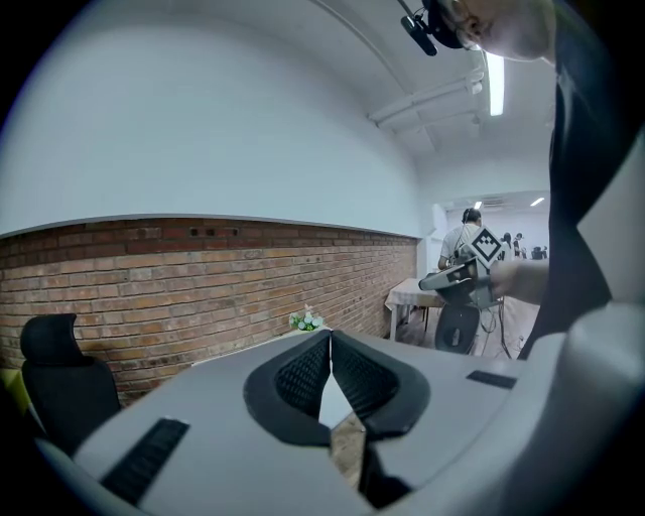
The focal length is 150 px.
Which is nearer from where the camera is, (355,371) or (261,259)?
(355,371)

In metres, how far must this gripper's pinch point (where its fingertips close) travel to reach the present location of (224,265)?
0.75

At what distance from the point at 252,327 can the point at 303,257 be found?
20.65 inches

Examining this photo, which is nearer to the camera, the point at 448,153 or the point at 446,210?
the point at 448,153

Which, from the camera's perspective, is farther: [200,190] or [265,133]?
[265,133]

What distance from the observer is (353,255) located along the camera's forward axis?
4.421ft

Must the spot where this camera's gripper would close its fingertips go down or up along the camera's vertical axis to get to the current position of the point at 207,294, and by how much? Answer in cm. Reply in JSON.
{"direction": "down", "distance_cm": 12.9}

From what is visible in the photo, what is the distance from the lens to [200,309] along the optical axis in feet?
1.89

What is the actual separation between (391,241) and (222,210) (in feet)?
6.22

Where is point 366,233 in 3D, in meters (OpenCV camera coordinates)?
(0.416, -0.237, 1.499)

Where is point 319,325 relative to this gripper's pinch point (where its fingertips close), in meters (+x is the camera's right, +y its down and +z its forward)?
(-0.037, 0.318, 0.670)

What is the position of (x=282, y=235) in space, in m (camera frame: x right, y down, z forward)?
(-0.256, -0.129, 0.890)

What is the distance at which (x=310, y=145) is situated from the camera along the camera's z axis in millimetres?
848

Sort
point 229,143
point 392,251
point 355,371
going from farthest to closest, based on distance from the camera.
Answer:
point 392,251
point 229,143
point 355,371

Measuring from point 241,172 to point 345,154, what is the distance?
84.9cm

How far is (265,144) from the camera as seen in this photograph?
650 mm

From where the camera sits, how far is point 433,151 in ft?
7.57

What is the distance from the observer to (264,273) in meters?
0.81

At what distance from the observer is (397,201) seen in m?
1.76

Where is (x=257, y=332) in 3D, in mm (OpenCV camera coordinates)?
(-382, 427, 764)

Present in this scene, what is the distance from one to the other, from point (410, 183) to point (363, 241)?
67.45 inches

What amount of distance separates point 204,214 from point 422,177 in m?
3.52

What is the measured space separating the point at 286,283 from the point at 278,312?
18.4 cm

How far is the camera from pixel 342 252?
49.20 inches

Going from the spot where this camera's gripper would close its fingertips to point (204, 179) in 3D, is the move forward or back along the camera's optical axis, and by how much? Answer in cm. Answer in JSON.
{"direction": "forward", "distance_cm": 37.1}

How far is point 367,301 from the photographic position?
150.7 cm

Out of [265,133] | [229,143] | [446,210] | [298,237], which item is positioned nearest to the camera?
[229,143]
